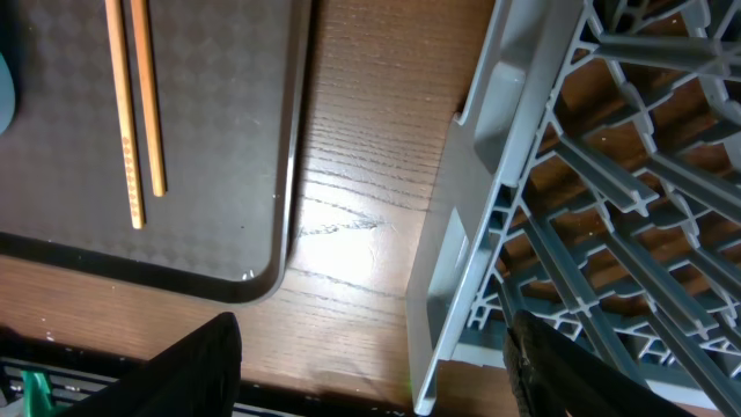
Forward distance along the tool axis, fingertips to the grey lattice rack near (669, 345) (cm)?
10.9 cm

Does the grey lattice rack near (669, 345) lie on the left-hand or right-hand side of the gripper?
right

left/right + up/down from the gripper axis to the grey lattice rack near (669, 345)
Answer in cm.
right 19.2 cm, then down 10.8 cm

